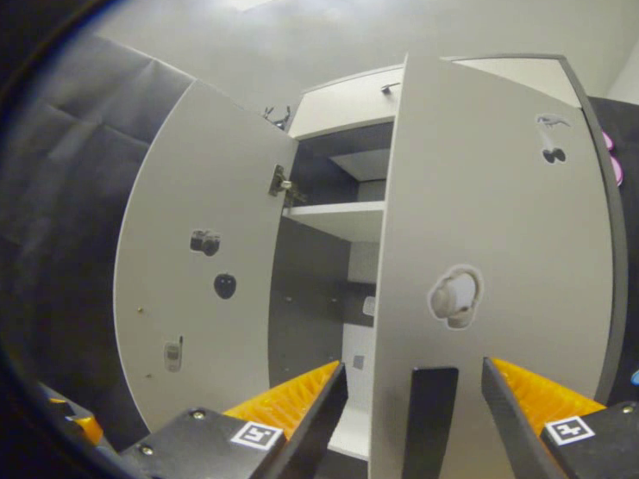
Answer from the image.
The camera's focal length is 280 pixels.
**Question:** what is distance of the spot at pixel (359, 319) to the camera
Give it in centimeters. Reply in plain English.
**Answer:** The z-distance from the camera to the spot at pixel (359, 319) is 63.7 centimeters.

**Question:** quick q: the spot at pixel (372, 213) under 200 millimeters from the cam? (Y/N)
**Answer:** N

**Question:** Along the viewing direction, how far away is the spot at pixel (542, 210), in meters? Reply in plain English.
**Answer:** The camera is separated from the spot at pixel (542, 210) by 0.186 meters.

